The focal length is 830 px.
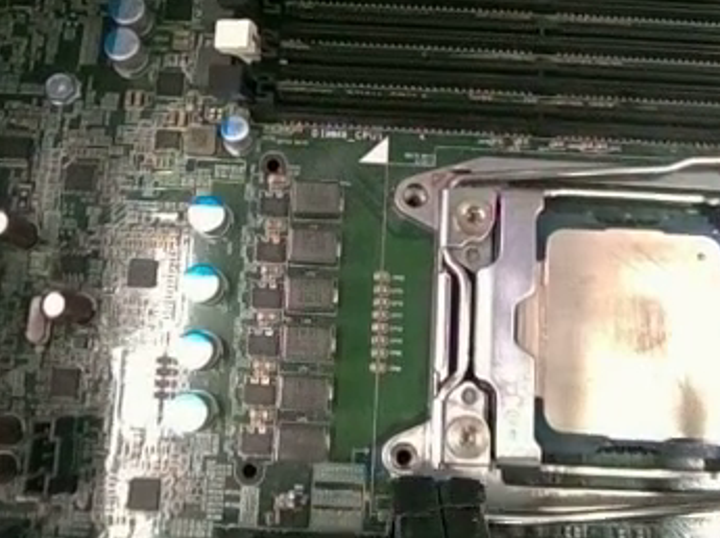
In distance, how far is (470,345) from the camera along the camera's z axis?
0.577 ft

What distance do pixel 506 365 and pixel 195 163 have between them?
81 mm

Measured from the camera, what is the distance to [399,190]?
183 mm

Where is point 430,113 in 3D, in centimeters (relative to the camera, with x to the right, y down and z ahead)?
(1.6, -3.5, 18.5)

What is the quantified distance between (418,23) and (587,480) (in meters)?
0.106

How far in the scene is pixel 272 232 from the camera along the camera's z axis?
18.4 centimetres

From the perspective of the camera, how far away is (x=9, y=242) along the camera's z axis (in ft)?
0.602

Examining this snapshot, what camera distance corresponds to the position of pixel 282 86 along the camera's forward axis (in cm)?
18.5

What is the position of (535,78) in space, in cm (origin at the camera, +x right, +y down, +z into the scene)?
(4.0, -4.4, 18.5)

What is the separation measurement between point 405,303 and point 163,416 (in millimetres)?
56

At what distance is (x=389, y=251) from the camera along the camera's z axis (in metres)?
0.183

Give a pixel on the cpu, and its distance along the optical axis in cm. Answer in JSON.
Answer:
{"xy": [633, 320], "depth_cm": 17.3}

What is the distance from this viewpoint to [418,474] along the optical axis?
0.576 feet

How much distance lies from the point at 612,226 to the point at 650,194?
11 mm

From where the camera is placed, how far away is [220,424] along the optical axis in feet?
0.586
